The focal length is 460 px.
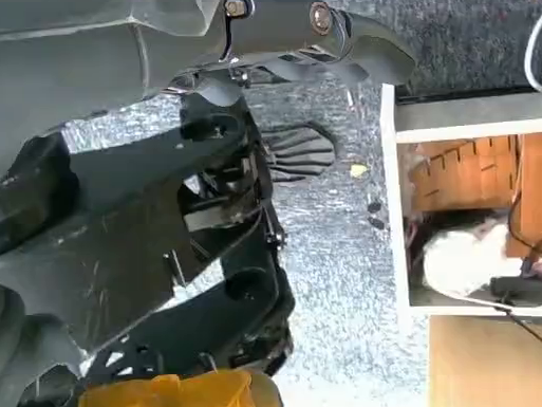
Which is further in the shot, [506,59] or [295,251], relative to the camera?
[295,251]

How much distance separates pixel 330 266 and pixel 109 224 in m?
0.89

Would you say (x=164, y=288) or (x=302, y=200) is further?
(x=302, y=200)

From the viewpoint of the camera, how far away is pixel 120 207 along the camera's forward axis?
31.5 cm

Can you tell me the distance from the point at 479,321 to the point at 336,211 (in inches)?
16.39

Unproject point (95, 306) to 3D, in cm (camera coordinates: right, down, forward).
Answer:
(-11.8, 6.9, 31.4)

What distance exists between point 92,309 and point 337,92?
69.1 cm

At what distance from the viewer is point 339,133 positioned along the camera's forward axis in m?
0.94

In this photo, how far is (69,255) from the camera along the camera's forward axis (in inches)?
11.51

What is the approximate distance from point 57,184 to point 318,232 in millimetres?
834

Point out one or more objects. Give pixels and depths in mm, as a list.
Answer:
- white open-fronted cabinet [536,209]: 827 mm

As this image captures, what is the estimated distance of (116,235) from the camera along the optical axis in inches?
12.46

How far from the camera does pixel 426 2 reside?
75.9 cm

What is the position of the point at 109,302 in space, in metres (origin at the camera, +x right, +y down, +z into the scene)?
(-0.111, 0.069, 0.322)

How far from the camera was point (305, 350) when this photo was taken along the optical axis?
4.424 feet

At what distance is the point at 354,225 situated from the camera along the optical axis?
1057 millimetres

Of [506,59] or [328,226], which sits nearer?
[506,59]

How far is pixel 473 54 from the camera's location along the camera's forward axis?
30.91 inches
